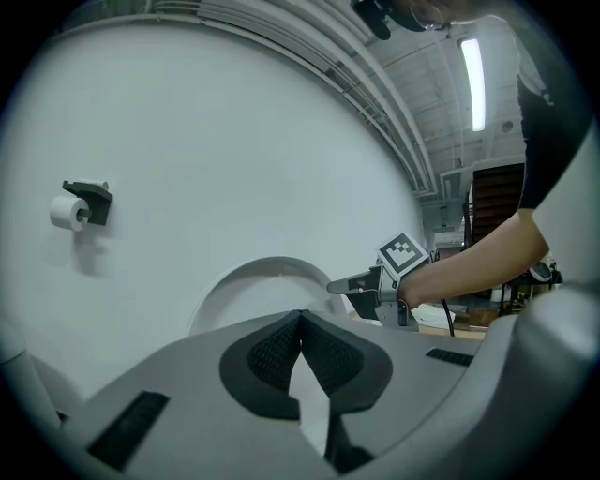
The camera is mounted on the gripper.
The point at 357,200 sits 96.4 centimeters from the camera.
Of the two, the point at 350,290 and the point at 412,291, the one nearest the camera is the point at 412,291.
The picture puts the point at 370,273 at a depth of 23.1 centimeters.
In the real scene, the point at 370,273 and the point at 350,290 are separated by 5.1 centimeters, point to point.
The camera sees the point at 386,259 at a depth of 21.3 centimeters.
